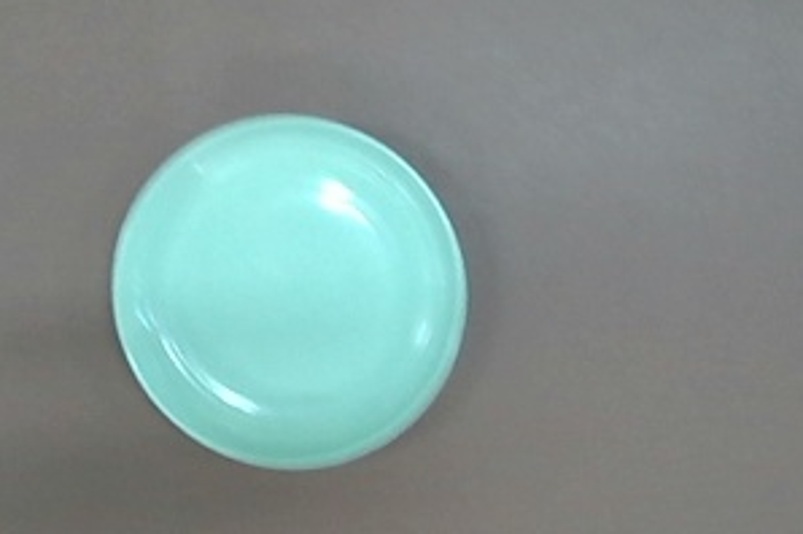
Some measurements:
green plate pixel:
(289, 298)
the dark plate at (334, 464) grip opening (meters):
Can't see any dark plate.
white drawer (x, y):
Not visible.
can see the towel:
No.
